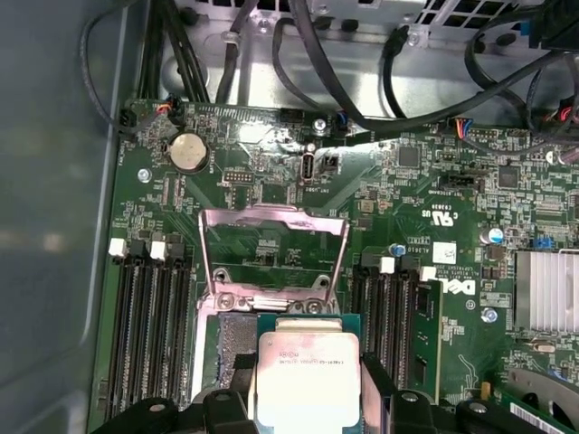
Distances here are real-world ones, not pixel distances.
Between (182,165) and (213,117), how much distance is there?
0.033 m

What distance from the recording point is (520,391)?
0.539 ft

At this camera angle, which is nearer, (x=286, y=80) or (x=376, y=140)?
(x=286, y=80)

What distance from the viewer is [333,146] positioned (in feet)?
0.664

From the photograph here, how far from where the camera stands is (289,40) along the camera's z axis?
0.221 meters

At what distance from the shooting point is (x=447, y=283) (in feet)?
0.650

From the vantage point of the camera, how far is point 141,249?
0.177m

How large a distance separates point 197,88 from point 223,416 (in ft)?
0.593

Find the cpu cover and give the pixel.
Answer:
(271,214)

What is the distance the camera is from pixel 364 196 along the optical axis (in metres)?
0.201

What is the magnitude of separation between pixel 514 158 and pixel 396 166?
69mm

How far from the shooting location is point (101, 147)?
0.612ft

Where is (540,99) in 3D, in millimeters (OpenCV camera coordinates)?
(156, -75, 219)

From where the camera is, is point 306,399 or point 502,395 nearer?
point 306,399

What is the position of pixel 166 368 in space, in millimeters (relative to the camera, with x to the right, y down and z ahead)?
(-64, 78, 188)

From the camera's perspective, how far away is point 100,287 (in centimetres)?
19.0

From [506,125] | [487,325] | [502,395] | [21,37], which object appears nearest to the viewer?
[21,37]

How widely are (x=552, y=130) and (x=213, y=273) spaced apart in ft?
0.669
